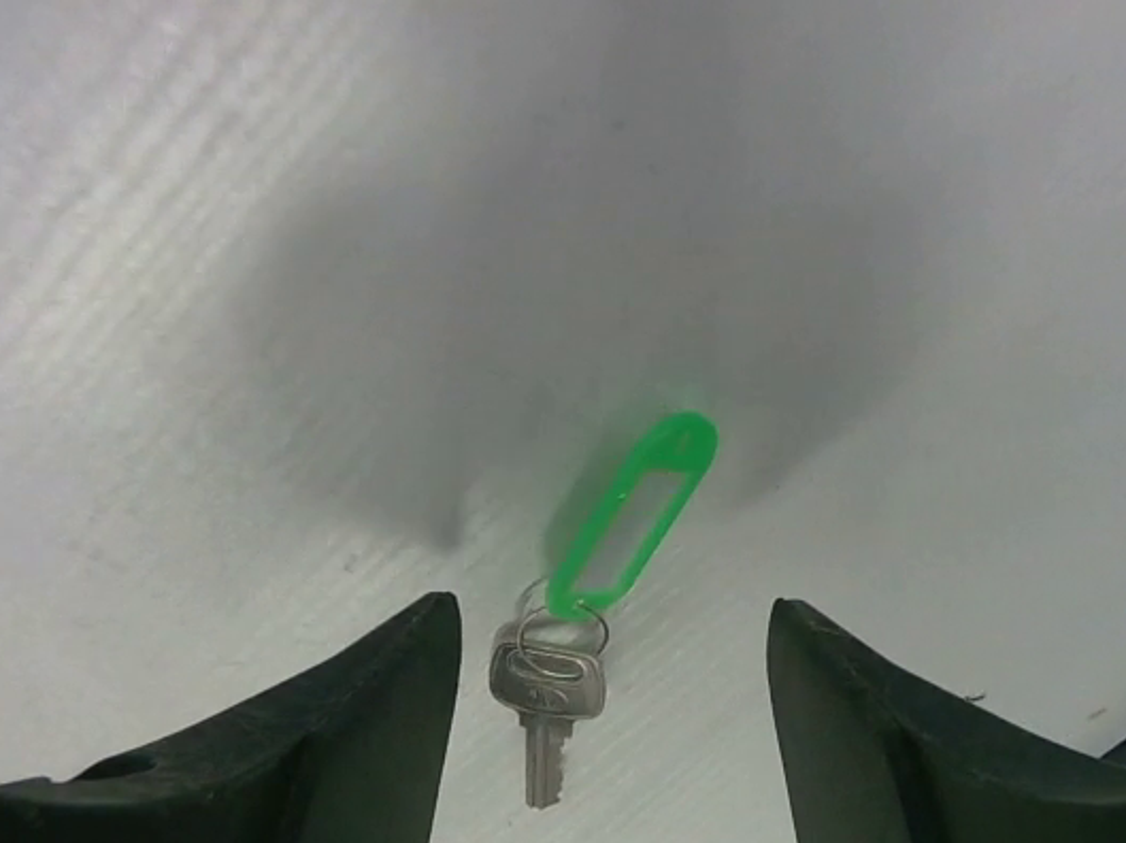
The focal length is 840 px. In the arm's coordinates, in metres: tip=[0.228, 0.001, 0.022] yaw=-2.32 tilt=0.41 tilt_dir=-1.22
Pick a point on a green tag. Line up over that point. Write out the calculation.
Green tag: at (660, 473)
Going straight down, the gripper lands at: (595, 553)
Gap right in the picture: about 0.013 m
Gap up in the picture: about 0.016 m
Picture right, in the arm's axes = (cos(yaw), sin(yaw)) = (cos(-2.32), sin(-2.32)) = (-0.681, -0.732)
Picture up, in the arm's axes = (-sin(yaw), cos(yaw)) = (0.732, -0.681)
Move = gap right * picture right + gap up * picture up = 0.013 * (-0.681, -0.732) + 0.016 * (0.732, -0.681) = (0.003, -0.020) m
Goal = tip + move = (0.228, 0.001) + (0.003, -0.020) = (0.231, -0.019) m
Distance to move = sqrt(0.003^2 + (-0.020)^2) = 0.02022 m
Lined up before moving (within 0.02 m)? 0.02022 >= 0.02, so no
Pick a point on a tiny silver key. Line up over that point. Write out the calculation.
Tiny silver key: at (552, 686)
Going straight down, the gripper lands at: (595, 553)
Gap right in the picture: about -0.010 m
Gap up in the picture: about -0.030 m
Picture right, in the arm's axes = (cos(yaw), sin(yaw)) = (cos(-2.32), sin(-2.32)) = (-0.681, -0.732)
Picture up, in the arm's axes = (-sin(yaw), cos(yaw)) = (0.732, -0.681)
Move = gap right * picture right + gap up * picture up = -0.010 * (-0.681, -0.732) + (-0.030) * (0.732, -0.681) = (-0.015, 0.028) m
Goal = tip + move = (0.228, 0.001) + (-0.015, 0.028) = (0.213, 0.029) m
Distance to move = sqrt((-0.015)^2 + 0.028^2) = 0.032 m
Lined up before moving (within 0.02 m)? 0.032 >= 0.02, so no
